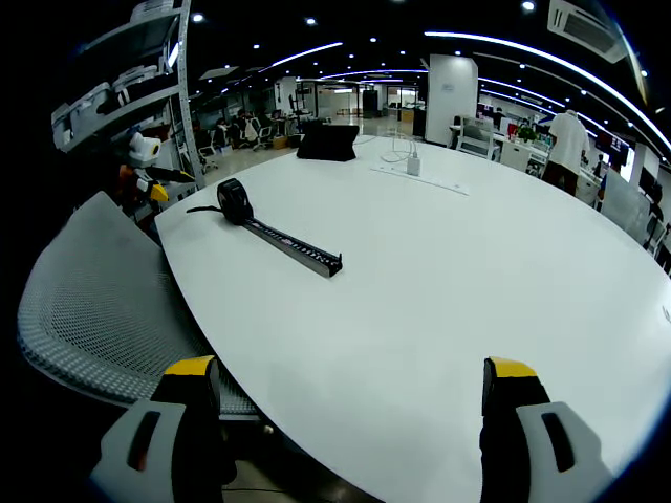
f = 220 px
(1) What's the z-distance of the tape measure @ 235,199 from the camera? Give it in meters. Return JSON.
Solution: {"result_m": 0.38}
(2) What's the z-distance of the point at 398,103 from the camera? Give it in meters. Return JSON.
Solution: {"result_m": 5.08}
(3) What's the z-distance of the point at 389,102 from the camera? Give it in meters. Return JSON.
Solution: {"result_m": 5.25}
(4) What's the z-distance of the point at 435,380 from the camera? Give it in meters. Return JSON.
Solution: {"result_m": 0.17}
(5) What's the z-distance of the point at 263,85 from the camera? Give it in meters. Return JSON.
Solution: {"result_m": 4.81}
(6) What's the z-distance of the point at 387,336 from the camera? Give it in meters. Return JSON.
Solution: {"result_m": 0.22}
